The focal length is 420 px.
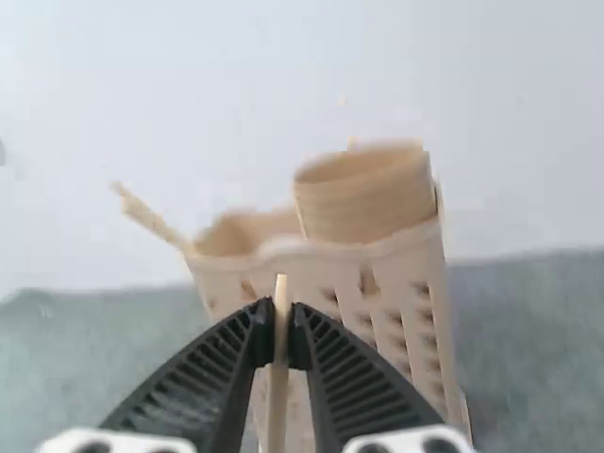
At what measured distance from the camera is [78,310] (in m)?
0.57

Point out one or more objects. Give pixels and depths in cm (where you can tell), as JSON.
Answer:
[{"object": "chopstick", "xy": [280, 284]}, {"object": "basket", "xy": [377, 293], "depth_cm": 22.0}]

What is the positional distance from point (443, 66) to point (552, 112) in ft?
0.36

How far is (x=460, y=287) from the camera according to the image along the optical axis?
16.30 inches

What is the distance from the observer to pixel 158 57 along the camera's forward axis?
1.605 ft

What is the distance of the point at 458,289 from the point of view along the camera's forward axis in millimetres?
413

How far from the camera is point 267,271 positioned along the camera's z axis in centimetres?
23.0

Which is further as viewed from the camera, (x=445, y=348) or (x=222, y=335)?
(x=445, y=348)

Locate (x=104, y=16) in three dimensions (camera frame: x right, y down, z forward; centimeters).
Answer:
(-23.5, -23.9, 48.4)

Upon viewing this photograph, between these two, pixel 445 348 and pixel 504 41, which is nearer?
pixel 445 348

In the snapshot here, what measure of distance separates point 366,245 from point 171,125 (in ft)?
1.30

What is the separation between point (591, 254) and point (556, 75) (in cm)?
17.3

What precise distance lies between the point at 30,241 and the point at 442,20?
0.69 meters

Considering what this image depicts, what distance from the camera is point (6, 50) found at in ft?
1.78

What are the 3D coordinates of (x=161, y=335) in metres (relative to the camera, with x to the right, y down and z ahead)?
(-0.163, 0.118, 0.465)

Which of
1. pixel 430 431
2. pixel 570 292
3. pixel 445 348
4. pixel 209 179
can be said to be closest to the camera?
pixel 430 431

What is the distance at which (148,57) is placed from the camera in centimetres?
49.3

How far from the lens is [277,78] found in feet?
1.52
